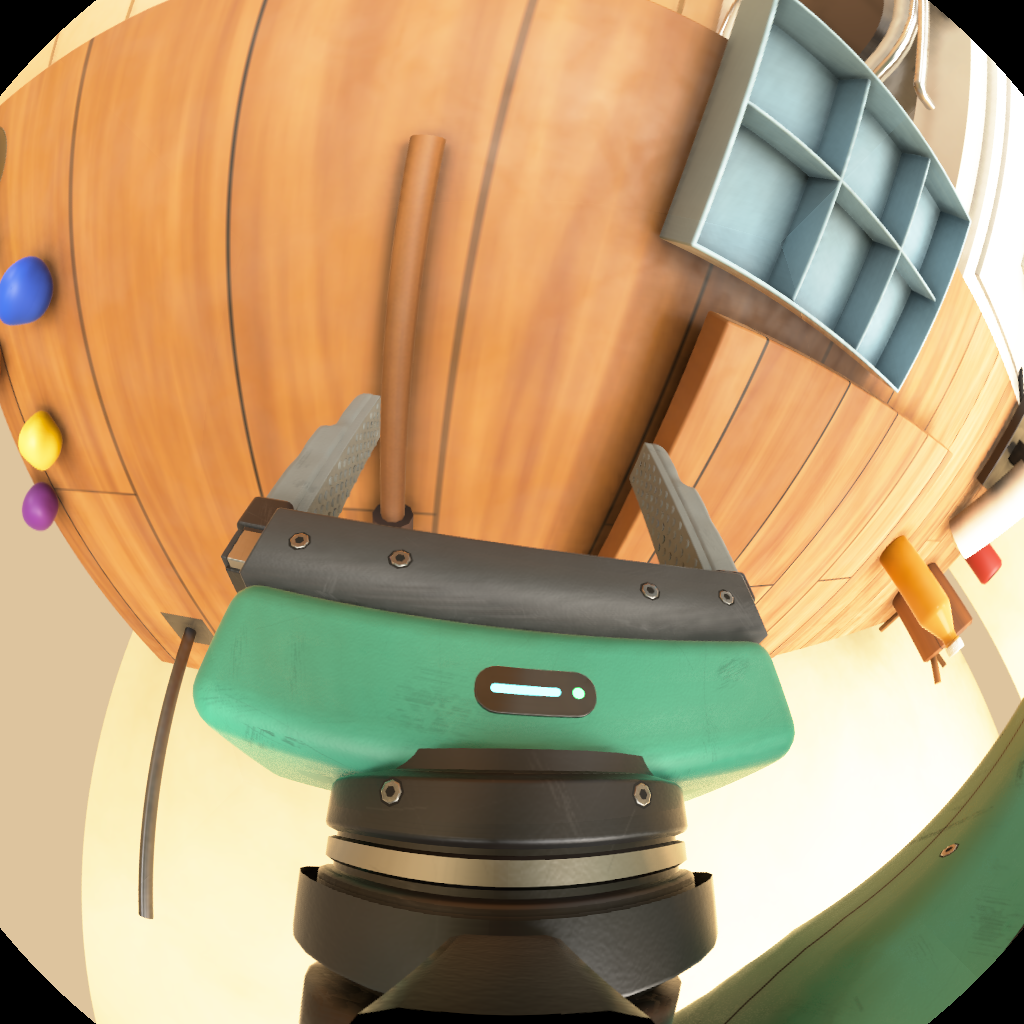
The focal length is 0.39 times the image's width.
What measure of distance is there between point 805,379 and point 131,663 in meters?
0.951

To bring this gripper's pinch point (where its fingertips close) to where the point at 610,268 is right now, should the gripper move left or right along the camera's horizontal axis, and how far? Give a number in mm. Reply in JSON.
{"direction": "right", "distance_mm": 51}

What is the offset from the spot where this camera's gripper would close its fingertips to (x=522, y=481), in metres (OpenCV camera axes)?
(0.007, 0.010, 0.107)

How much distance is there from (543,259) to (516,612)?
17.7 cm

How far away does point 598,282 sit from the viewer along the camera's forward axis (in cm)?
18.1

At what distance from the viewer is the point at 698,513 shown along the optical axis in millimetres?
127

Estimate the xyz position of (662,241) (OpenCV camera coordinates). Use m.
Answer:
(0.080, -0.143, 0.166)

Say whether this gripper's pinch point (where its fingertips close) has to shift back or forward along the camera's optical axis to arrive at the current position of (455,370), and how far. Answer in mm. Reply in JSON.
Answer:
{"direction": "forward", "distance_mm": 47}

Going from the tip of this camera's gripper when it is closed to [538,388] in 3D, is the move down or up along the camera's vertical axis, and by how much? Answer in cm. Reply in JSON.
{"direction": "up", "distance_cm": 4.0}

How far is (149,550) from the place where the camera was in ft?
0.864

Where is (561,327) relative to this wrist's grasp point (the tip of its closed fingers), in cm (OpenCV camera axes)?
(2.6, -6.8, 3.6)

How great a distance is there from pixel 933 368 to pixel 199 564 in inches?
29.47

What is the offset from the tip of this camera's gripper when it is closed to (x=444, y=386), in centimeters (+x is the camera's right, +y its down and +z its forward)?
(-3.8, -3.9, 5.2)

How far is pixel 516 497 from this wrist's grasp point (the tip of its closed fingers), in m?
0.118

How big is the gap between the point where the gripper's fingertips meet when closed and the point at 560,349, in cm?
7.9

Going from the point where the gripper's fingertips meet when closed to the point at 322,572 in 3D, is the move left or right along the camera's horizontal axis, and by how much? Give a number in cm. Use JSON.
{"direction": "left", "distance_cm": 3.4}

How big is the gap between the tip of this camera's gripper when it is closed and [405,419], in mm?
76

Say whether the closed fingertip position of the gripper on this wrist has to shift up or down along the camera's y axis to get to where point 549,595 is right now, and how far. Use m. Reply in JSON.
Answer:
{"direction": "down", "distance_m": 0.047}

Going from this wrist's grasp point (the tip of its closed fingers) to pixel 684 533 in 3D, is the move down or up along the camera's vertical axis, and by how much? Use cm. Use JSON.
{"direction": "down", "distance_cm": 3.8}

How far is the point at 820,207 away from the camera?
126mm
